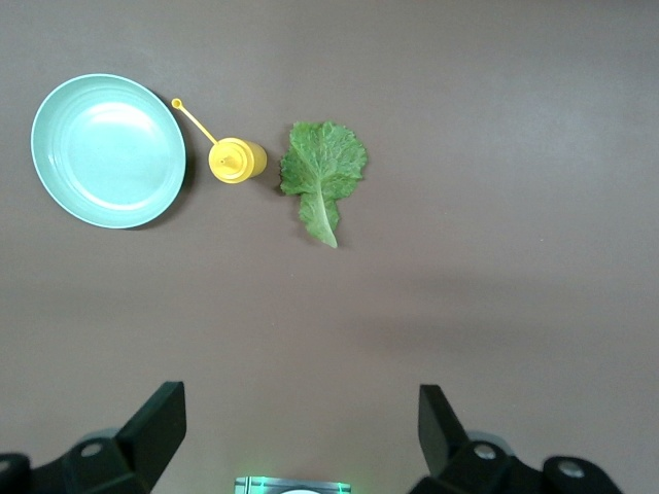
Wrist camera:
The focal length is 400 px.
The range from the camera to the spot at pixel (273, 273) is 59.3 cm.
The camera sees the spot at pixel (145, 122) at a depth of 53.4 cm.
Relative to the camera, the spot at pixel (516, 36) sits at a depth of 53.5 cm.
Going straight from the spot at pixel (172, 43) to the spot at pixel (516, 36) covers 46.0 cm.
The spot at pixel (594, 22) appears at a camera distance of 53.6 cm.
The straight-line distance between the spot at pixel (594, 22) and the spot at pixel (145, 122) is 62.3 cm.
